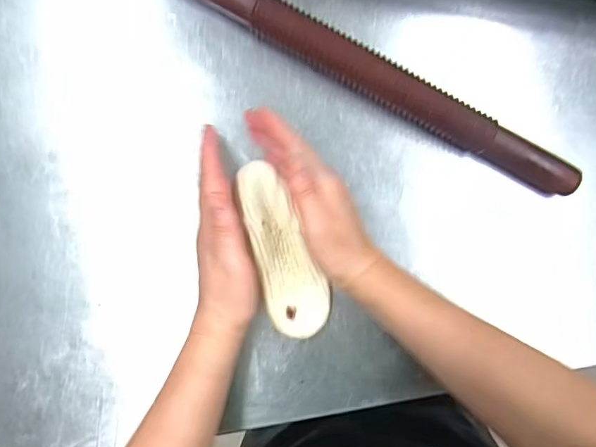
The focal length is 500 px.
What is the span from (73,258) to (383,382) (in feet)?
0.974

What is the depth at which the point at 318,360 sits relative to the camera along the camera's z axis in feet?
1.464

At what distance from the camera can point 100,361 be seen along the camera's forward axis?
0.442 m

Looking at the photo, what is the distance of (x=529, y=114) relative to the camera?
48.2cm

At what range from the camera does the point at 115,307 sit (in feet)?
1.468

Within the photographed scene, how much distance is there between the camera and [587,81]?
0.475 meters

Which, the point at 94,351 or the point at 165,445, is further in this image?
the point at 94,351

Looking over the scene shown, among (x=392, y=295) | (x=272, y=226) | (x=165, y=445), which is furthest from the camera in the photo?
(x=272, y=226)

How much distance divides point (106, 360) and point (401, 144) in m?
0.329

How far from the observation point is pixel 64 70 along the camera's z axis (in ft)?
1.500

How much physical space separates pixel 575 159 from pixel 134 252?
1.398 ft

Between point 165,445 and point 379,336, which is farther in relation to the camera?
point 379,336

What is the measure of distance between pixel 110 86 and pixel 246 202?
0.536 feet

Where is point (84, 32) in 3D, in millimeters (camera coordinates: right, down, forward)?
(-186, -166, 459)

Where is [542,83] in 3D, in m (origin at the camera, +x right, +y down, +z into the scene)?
(0.229, -0.130, 0.477)

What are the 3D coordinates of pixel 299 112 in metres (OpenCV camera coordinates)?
(0.002, -0.099, 0.459)

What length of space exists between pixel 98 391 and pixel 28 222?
160mm

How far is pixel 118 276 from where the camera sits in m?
0.451

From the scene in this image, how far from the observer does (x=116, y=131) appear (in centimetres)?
46.0

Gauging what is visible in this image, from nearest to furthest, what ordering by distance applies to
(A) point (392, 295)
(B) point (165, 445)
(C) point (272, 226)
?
(B) point (165, 445), (A) point (392, 295), (C) point (272, 226)

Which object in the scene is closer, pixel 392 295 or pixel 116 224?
pixel 392 295

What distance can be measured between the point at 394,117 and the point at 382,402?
0.845ft

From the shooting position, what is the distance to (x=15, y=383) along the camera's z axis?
1.432ft
